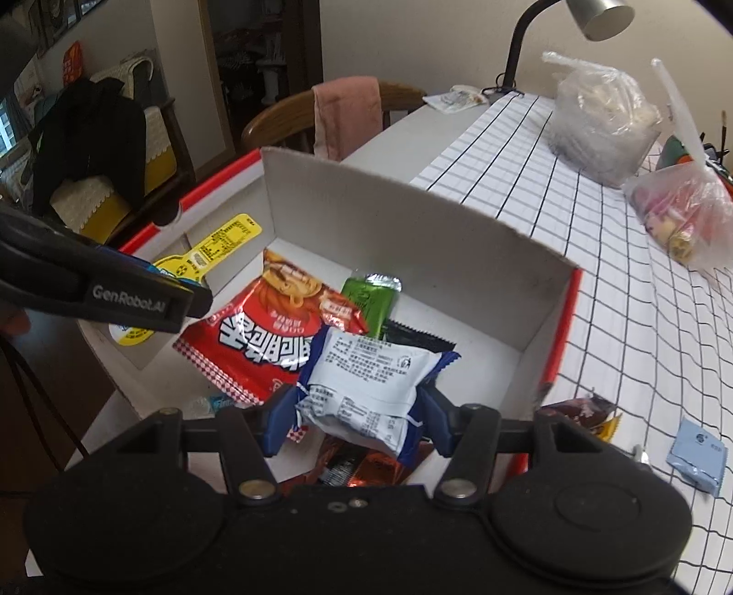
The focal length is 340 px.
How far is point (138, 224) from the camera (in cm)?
147.1
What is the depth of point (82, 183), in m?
1.05
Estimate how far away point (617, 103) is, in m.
0.36
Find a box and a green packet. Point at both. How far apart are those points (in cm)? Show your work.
Box: pixel (482, 286), depth ≈ 24.7 cm
Green packet: pixel (372, 292), depth ≈ 28.1 cm
Difference across the image ≈ 8.2 cm
Depth difference = 28.1 − 24.7 = 3.4 cm
Total distance = √(difference across the image² + depth difference²) = √(8.2² + 3.4²) = 8.9 cm
